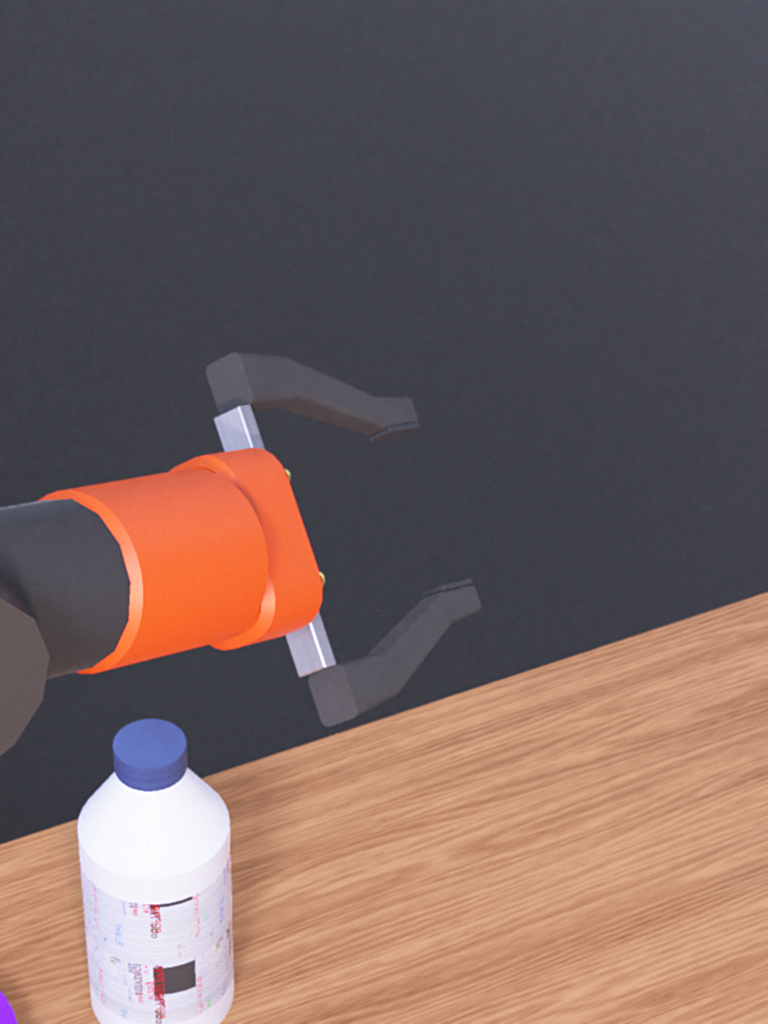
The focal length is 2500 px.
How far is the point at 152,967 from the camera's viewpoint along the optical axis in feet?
3.49

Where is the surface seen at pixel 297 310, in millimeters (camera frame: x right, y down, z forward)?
(-94, -220, 2735)

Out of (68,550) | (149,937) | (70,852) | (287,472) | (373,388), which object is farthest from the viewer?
(373,388)

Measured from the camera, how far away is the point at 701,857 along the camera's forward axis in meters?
1.19

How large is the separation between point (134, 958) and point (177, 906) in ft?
0.12

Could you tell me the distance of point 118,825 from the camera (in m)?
1.03

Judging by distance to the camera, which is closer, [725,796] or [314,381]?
[314,381]

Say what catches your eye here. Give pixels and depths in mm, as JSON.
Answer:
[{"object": "bottle", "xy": [157, 886], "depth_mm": 1034}]

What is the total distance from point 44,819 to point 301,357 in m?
0.72

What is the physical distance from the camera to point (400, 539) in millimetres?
2418

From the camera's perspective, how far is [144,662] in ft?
7.44

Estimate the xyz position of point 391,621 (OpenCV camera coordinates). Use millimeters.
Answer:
(7, 101, 2321)

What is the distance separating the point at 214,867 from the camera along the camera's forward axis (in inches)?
41.22

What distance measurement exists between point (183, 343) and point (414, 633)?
188.7 cm

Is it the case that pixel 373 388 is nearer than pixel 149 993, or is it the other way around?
pixel 149 993

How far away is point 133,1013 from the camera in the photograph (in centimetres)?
108.4

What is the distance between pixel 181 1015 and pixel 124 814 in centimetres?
11.0

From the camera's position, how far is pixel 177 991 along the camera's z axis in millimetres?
1075
